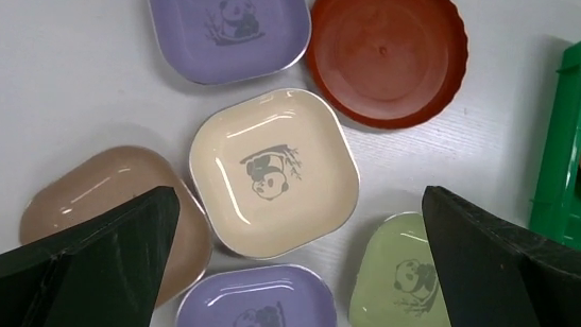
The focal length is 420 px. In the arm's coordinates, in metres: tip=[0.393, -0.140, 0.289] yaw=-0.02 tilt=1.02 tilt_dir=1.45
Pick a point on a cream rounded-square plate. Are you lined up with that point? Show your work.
Cream rounded-square plate: at (274, 172)
Spot straight below the gripper: (268, 199)
Offset right in the picture ≈ 0.006 m
Offset up in the picture ≈ 0.026 m
Picture right, in the arm's axes = (cos(yaw), sin(yaw)) = (cos(-0.02), sin(-0.02)) = (1.000, -0.020)
Picture up, in the arm's axes = (-sin(yaw), cos(yaw)) = (0.020, 1.000)
Move = offset right × picture right + offset up × picture up = 0.006 × (1.000, -0.020) + 0.026 × (0.020, 1.000) = (0.007, 0.026) m
Target = tip + move = (0.393, -0.140) + (0.007, 0.026) = (0.400, -0.114) m
Distance to move = √(0.007² + 0.026²) = 0.027 m
Lined up (within 0.02 m)? 0.027 ≥ 0.02, so no
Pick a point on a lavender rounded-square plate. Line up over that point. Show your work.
Lavender rounded-square plate: at (229, 11)
Spot straight below the gripper: (268, 199)
Offset right in the picture ≈ -0.039 m
Offset up in the picture ≈ 0.188 m
Picture right, in the arm's axes = (cos(yaw), sin(yaw)) = (cos(-0.02), sin(-0.02)) = (1.000, -0.020)
Picture up, in the arm's axes = (-sin(yaw), cos(yaw)) = (0.020, 1.000)
Move = offset right × picture right + offset up × picture up = -0.039 × (1.000, -0.020) + 0.188 × (0.020, 1.000) = (-0.035, 0.189) m
Target = tip + move = (0.393, -0.140) + (-0.035, 0.189) = (0.358, 0.049) m
Distance to move = √((-0.035)² + 0.189²) = 0.192 m
Lined up already (within 0.02 m)? 0.192 ≥ 0.02, so no
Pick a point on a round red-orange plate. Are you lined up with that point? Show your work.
Round red-orange plate: at (388, 48)
Spot straight below the gripper: (268, 199)
Offset right in the picture ≈ 0.126 m
Offset up in the picture ≈ 0.158 m
Picture right, in the arm's axes = (cos(yaw), sin(yaw)) = (cos(-0.02), sin(-0.02)) = (1.000, -0.020)
Picture up, in the arm's axes = (-sin(yaw), cos(yaw)) = (0.020, 1.000)
Move = offset right × picture right + offset up × picture up = 0.126 × (1.000, -0.020) + 0.158 × (0.020, 1.000) = (0.129, 0.155) m
Target = tip + move = (0.393, -0.140) + (0.129, 0.155) = (0.522, 0.015) m
Distance to move = √(0.129² + 0.155²) = 0.202 m
Lined up (within 0.02 m)? 0.202 ≥ 0.02, so no
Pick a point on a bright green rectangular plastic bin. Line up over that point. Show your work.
Bright green rectangular plastic bin: at (567, 214)
Spot straight below the gripper: (268, 199)
Offset right in the picture ≈ 0.280 m
Offset up in the picture ≈ -0.018 m
Picture right, in the arm's axes = (cos(yaw), sin(yaw)) = (cos(-0.02), sin(-0.02)) = (1.000, -0.020)
Picture up, in the arm's axes = (-sin(yaw), cos(yaw)) = (0.020, 1.000)
Move = offset right × picture right + offset up × picture up = 0.280 × (1.000, -0.020) + (-0.018) × (0.020, 1.000) = (0.280, -0.024) m
Target = tip + move = (0.393, -0.140) + (0.280, -0.024) = (0.673, -0.164) m
Distance to move = √(0.280² + (-0.024)²) = 0.281 m
Lined up already (within 0.02 m)? 0.281 ≥ 0.02, so no
